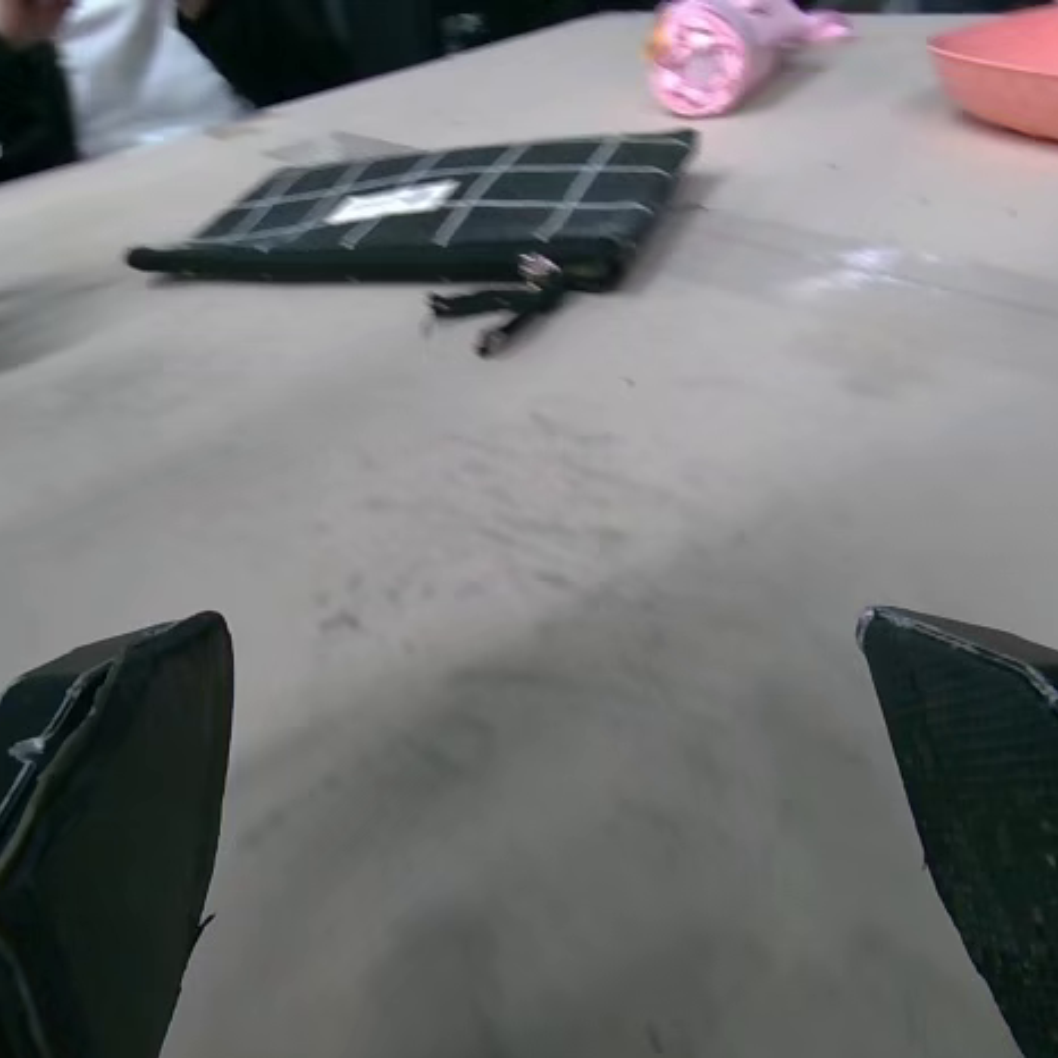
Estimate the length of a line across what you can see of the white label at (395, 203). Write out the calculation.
Physical span: about 5.4 cm
Edges: (329, 214), (452, 194)
Apparent span = sqrt((452 - 329)^2 + (214 - 194)^2) = 125 px
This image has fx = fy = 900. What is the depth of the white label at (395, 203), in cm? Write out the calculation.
Distance from the camera = focal length * physical span / apparent span = 900 * 5.4 / 125 = 38.9 cm
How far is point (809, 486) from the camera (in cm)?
19.6
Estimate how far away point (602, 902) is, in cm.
12.7
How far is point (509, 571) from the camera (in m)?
0.191
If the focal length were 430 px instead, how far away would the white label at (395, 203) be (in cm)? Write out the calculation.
Distance from the camera = focal length * physical span / apparent span = 430 * 5.4 / 125 = 18.6 cm
